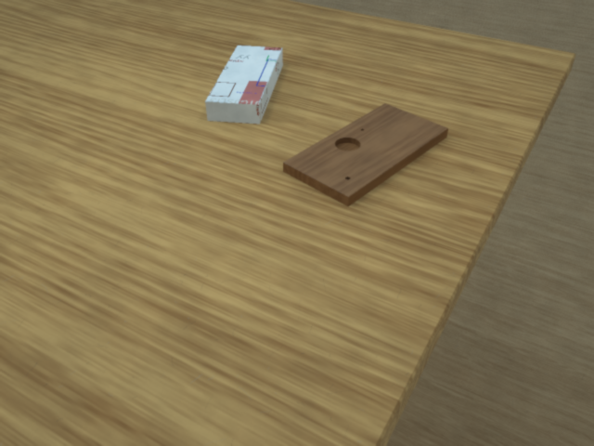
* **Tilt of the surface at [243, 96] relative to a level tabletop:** 0 degrees
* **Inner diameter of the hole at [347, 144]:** 2.9 cm
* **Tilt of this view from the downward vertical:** 51 degrees
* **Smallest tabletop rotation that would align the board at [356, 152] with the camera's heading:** 44 degrees
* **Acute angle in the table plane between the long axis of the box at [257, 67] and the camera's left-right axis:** 82 degrees
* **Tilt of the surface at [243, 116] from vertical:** 0 degrees
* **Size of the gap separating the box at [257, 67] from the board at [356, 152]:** 9.4 cm
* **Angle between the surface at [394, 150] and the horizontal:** 0 degrees
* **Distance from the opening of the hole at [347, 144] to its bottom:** 0.7 cm
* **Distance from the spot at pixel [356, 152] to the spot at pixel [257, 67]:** 22.6 cm
